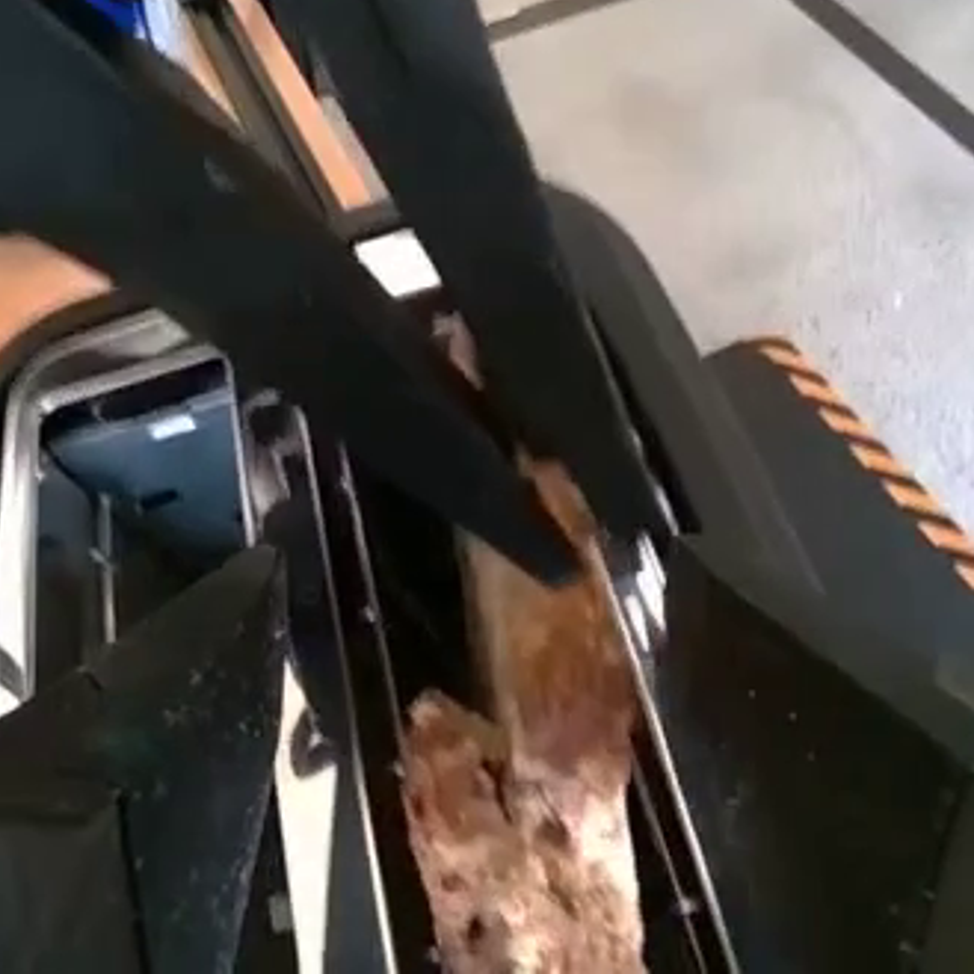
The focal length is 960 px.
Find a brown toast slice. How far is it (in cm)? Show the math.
Pixel: (513, 723)
Edge pixels: (411, 719), (639, 713)
Size in the image = √((639 - 411)² + (719 - 713)²) = 228 px
Actual size ≈ 2.8 cm
Distance = focal length × actual size / size in the image = 960 × 2.8 / 228 = 11.8 cm
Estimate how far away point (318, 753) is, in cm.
12.6
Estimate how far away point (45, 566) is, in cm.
15.1
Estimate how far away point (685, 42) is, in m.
1.704
